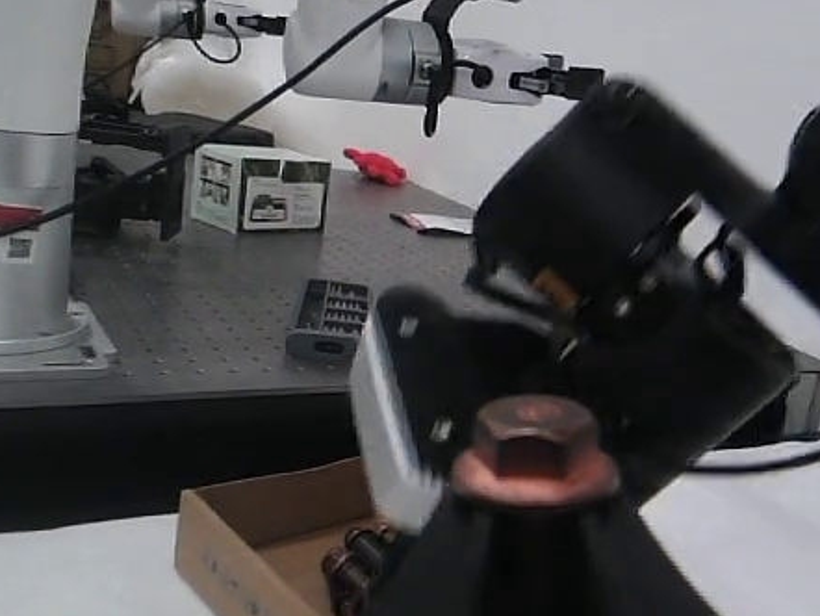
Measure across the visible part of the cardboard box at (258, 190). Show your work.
Actual span ≈ 9.9 cm
Endpoints: (256, 230), (261, 149)
Span in pixels = √((261 − 256)² + (230 − 149)²) = 81 px
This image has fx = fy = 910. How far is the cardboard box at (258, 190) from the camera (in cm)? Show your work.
Depth = focal length × actual span / span in pixels = 910 × 9.9 / 81 = 111.2 cm
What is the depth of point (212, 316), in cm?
77.9
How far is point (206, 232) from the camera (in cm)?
107.3
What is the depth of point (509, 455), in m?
0.105
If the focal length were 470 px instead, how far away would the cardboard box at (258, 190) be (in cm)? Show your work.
Depth = focal length × actual span / span in pixels = 470 × 9.9 / 81 = 57.4 cm
